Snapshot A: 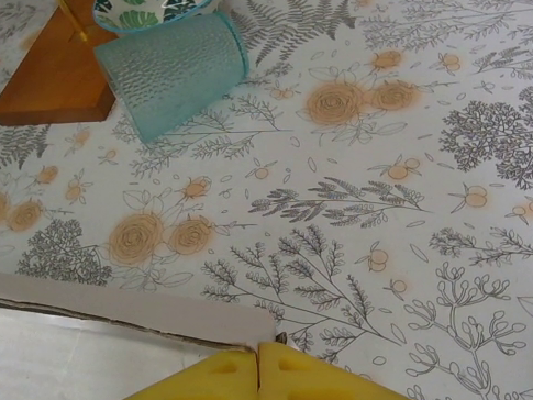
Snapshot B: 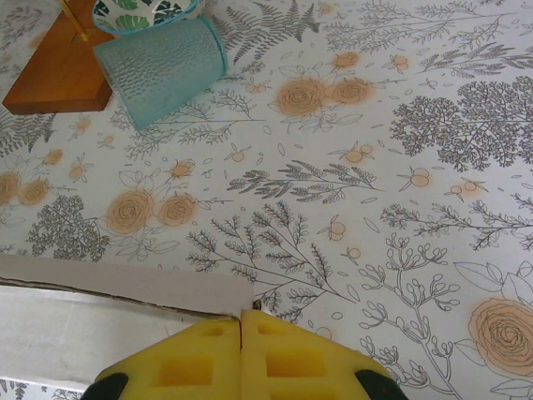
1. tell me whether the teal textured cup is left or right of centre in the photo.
left
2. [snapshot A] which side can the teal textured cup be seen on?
left
